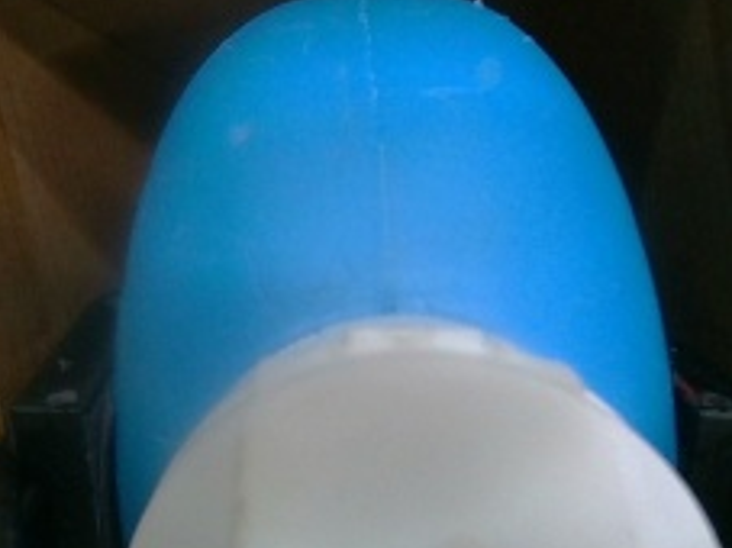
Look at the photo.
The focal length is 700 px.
What distance separates the blue-and-white bottle at (395, 272) from the camera? Tell me briefly.
It's 0.071 m away.
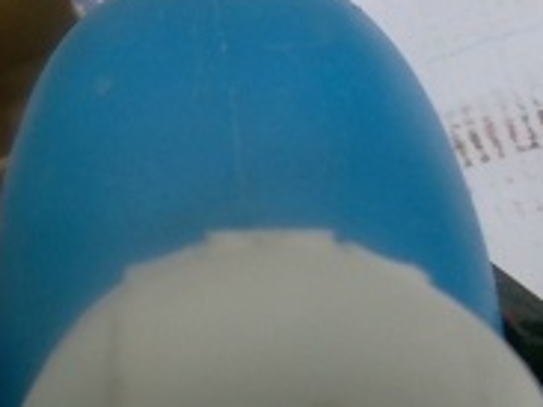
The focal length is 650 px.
What distance separates the surface at (307, 194) from the camera? Tell me briefly.
It's 0.078 m away.
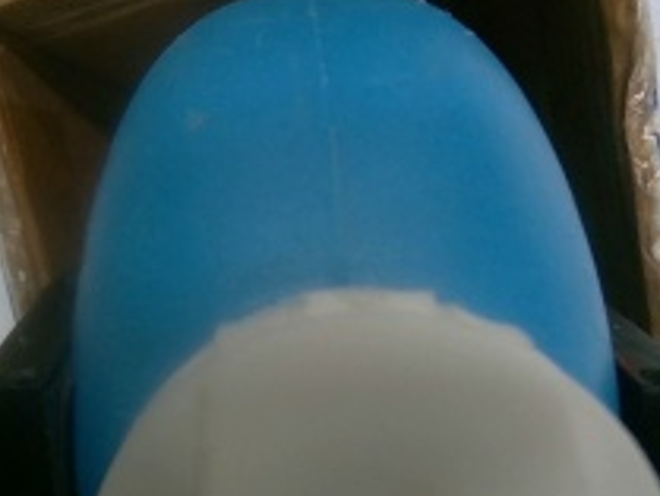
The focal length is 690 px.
What distance separates the surface at (437, 314) from the camera? Tell me briefly.
It's 0.073 m away.
